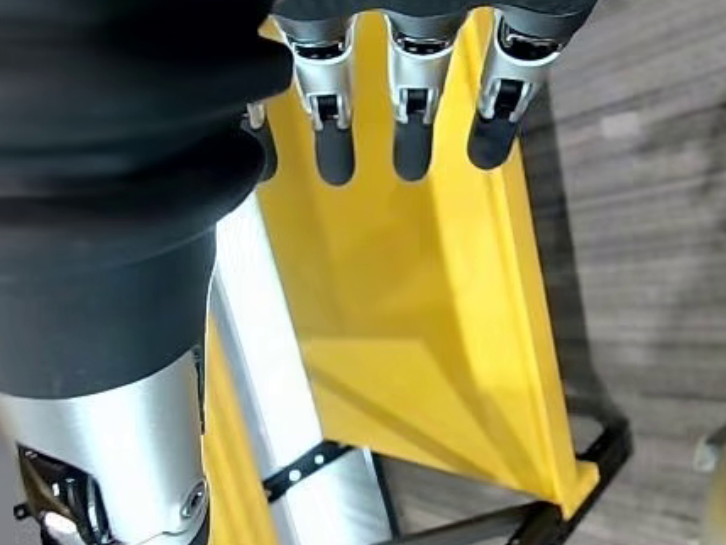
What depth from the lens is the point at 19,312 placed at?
63 millimetres

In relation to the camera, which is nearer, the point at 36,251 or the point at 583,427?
the point at 36,251

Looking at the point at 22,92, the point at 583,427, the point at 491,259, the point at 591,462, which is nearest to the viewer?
the point at 22,92

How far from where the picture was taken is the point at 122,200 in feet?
0.182

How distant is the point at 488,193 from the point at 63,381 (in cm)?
50.8

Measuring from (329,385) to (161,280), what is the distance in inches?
30.52

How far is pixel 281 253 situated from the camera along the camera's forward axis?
0.820 m

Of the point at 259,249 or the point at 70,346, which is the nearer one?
the point at 70,346

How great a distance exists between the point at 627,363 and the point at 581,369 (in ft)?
0.215

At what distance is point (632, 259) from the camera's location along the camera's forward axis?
646 millimetres

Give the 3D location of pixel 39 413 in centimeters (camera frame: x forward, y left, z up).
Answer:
(7.5, 4.3, -1.9)

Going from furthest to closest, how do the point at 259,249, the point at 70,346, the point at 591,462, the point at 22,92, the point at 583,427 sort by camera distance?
the point at 259,249 > the point at 583,427 > the point at 591,462 > the point at 70,346 > the point at 22,92

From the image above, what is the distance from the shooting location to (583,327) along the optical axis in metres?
0.713

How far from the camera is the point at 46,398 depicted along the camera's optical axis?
0.240 ft

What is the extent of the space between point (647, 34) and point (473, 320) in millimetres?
371

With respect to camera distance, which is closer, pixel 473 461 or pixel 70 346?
pixel 70 346

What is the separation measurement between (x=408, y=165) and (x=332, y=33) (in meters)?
0.073

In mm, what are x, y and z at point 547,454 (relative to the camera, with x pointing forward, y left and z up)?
(576, -202, -199)

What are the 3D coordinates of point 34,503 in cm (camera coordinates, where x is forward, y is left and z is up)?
(8.7, 5.1, -3.6)

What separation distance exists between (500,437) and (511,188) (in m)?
0.289

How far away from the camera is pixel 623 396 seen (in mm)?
699

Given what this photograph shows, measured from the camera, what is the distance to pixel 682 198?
1.940ft

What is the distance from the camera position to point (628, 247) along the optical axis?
64.6 cm
